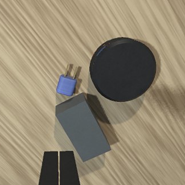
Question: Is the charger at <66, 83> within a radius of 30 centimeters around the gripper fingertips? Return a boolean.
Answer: True

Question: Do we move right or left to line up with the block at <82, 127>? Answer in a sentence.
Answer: With respect to the fingers, the block at <82, 127> is located on the right.

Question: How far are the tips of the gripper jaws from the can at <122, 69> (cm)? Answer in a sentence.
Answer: The gap between the jaw tips and the can at <122, 69> is about 20.4 centimeters.

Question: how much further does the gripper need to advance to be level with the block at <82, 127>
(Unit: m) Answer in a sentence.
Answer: Only counting the approach direction, the block at <82, 127> is forward of the fingertip plane by 0.181 meters.

